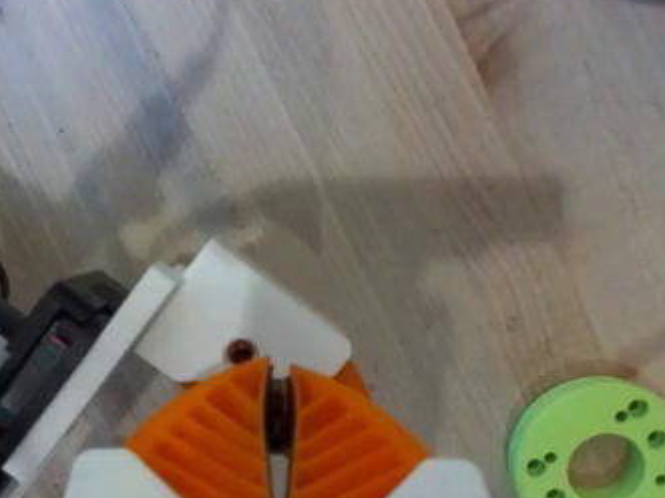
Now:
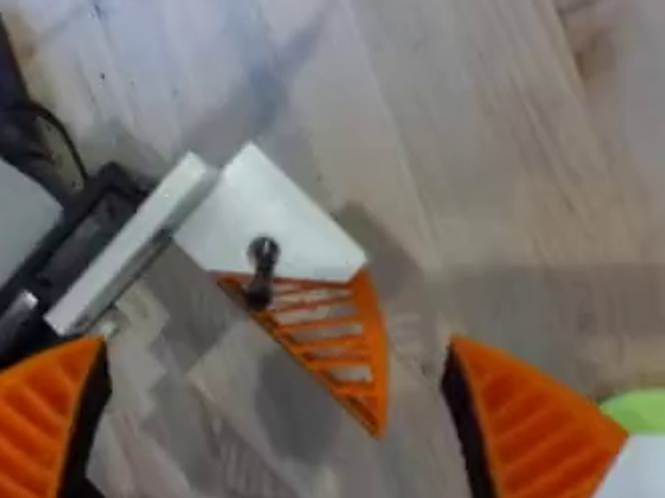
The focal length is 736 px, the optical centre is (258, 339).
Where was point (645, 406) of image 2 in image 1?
[579, 398]
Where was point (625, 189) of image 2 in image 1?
[538, 191]
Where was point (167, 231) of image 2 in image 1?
[131, 349]
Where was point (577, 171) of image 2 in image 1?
[491, 178]
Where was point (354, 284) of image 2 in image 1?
[335, 372]
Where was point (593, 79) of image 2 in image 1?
[497, 86]
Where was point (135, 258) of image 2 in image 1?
[101, 386]
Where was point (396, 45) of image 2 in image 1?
[295, 62]
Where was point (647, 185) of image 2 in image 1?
[558, 186]
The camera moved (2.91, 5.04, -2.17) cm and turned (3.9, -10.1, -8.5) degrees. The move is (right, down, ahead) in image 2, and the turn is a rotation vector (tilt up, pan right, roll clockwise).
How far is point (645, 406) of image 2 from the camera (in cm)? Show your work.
In image 1: (579, 398)
Lens distortion: small
With the camera's turn undone = (579, 398) rotated by (-3.9, 10.1, 8.5) degrees = (734, 520)
Disparity in y = 520 − 406 = 114 px
Pixels from centre = 520 − 339 = 181 px
Depth = (focal length × move down − pixels from centre × move ahead) ÷ disparity = (736 × 5.04 − 181 × (-2.17)) ÷ 114 = (3709.44 − (-392.77)) ÷ 114 = 4102.21 ÷ 114 = 36.0 cm
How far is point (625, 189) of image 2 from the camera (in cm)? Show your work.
In image 1: (538, 191)
Lens distortion: small
With the camera's turn undone = (538, 191) rotated by (-3.9, 10.1, 8.5) degrees = (712, 288)
Disparity in y = 288 − 189 = 99 px
Pixels from centre = 288 − 339 = -51 px
Depth = (focal length × move down − pixels from centre × move ahead) ÷ disparity = (736 × 5.04 − (-51) × (-2.17)) ÷ 99 = (3709.44 − 110.67) ÷ 99 = 3598.77 ÷ 99 = 36.4 cm
